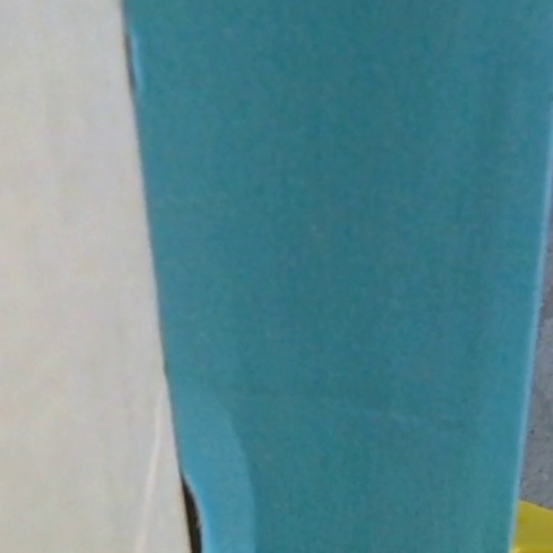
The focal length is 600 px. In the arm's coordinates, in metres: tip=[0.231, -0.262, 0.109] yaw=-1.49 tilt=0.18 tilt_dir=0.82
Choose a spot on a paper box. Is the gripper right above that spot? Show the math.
Paper box: pixel (337, 281)
Spot straight below the gripper: (391, 316)
Gap right in the image ≈ 0.003 m
Gap up in the image ≈ 0.047 m
Image right, in the arm's axes = (cos(yaw), sin(yaw)) = (cos(-1.49), sin(-1.49)) = (0.081, -0.997)
Image up, in the arm's axes = (-sin(yaw), cos(yaw)) = (0.997, 0.081)
Move = gap right * image right + gap up * image up = 0.003 * (0.081, -0.997) + 0.047 * (0.997, 0.081) = (0.047, 0.001) m
New position = tip + move = (0.231, -0.262) + (0.047, 0.001) = (0.278, -0.261) m
Distance to move = sqrt(0.047^2 + 0.001^2) = 0.047 m
Lined up (within 0.02 m)? 0.047 >= 0.02, so no
